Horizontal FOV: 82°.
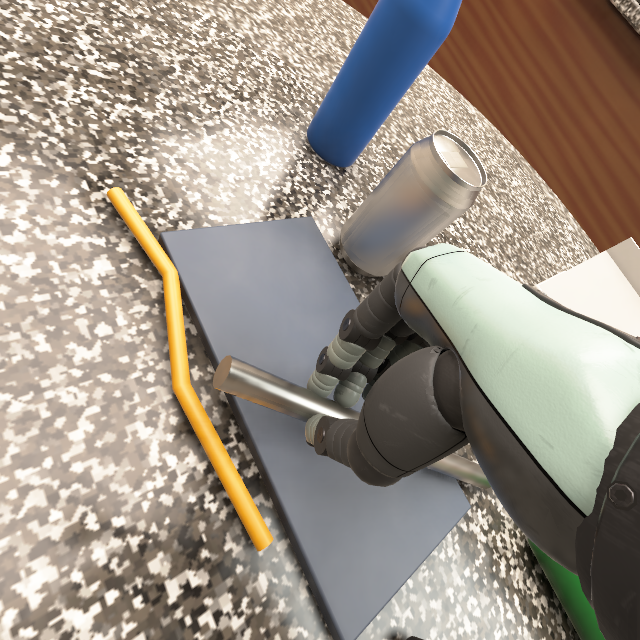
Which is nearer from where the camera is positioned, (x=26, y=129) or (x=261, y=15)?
(x=26, y=129)

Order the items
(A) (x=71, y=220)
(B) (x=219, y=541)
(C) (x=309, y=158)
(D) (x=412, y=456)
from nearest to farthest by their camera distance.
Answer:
(D) (x=412, y=456) < (B) (x=219, y=541) < (A) (x=71, y=220) < (C) (x=309, y=158)

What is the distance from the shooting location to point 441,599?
0.236m

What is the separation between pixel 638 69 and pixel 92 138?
173.2 centimetres

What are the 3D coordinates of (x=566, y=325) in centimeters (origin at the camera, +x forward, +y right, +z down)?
(7.9, 5.3, 0.1)

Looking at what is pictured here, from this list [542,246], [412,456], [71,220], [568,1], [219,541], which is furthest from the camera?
[568,1]

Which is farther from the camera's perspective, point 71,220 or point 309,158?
point 309,158

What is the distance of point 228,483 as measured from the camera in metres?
0.192

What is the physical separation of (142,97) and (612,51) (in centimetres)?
169.3

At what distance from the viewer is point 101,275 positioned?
0.714 ft

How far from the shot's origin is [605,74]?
129.7 cm

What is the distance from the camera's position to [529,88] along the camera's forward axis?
1476 mm

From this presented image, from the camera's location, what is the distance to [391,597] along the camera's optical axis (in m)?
0.209

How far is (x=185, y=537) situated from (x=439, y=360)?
163mm

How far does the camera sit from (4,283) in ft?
0.628

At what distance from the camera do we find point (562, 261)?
1.895ft

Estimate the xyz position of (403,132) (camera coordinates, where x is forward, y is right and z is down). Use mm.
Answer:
(496, 113, -255)

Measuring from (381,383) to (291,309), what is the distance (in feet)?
0.521

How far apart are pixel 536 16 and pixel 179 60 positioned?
5.604 ft

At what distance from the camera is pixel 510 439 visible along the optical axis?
72 millimetres

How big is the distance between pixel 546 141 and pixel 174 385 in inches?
70.46

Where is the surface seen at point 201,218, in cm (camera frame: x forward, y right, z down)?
(27.1, -8.8, -7.5)

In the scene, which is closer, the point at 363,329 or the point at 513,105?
the point at 363,329
